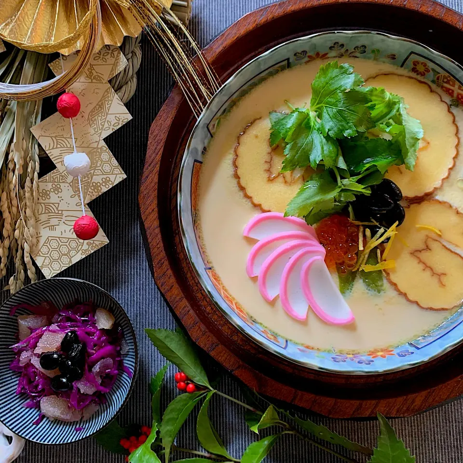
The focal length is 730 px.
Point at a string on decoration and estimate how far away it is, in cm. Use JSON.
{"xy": [76, 163], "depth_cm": 44.1}
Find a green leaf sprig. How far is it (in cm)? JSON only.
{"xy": [343, 141], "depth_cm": 42.0}
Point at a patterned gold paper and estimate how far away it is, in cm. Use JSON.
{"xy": [87, 142], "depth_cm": 45.8}
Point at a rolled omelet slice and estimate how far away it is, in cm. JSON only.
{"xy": [432, 139], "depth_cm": 43.1}
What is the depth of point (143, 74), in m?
0.472
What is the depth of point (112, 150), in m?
0.471
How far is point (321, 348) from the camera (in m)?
0.427
